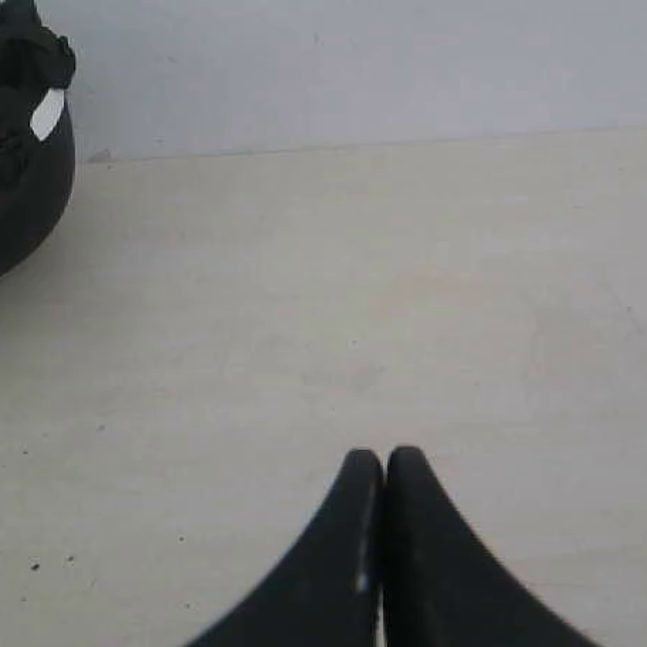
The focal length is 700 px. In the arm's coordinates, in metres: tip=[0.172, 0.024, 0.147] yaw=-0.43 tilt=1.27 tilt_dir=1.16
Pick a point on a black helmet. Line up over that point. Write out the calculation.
Black helmet: pixel (4, 70)
Where the gripper would land: below the picture
Error right in the picture ≈ -0.224 m
Error up in the picture ≈ 0.339 m
Picture right, in the arm's axes = (cos(yaw), sin(yaw)) = (cos(-0.43), sin(-0.43)) = (0.909, -0.417)
Picture up, in the arm's axes = (-sin(yaw), cos(yaw)) = (0.417, 0.909)
Move = error right × picture right + error up × picture up = -0.224 × (0.909, -0.417) + 0.339 × (0.417, 0.909) = (-0.062, 0.402) m
Goal = tip + move = (0.172, 0.024) + (-0.062, 0.402) = (0.110, 0.426) m
Distance to move = √((-0.062)² + 0.402²) = 0.407 m
Already lined up (within 0.02 m)? 0.407 ≥ 0.02, so no
